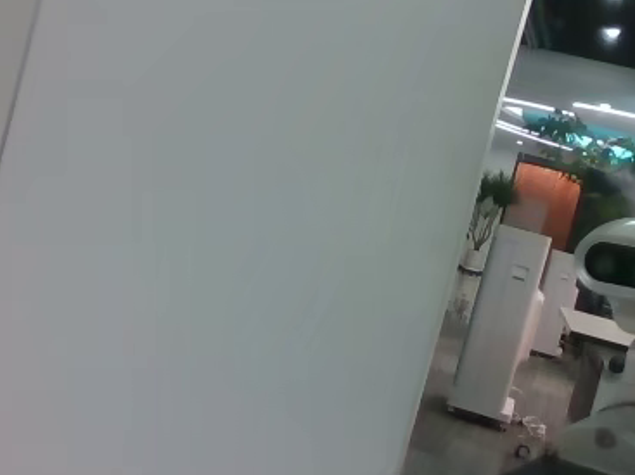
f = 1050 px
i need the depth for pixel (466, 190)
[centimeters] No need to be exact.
75

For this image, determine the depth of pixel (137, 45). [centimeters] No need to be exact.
81

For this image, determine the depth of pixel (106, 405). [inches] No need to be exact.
33

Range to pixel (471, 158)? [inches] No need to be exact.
30

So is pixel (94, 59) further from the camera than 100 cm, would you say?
no

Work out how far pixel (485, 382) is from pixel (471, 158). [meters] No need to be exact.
2.96

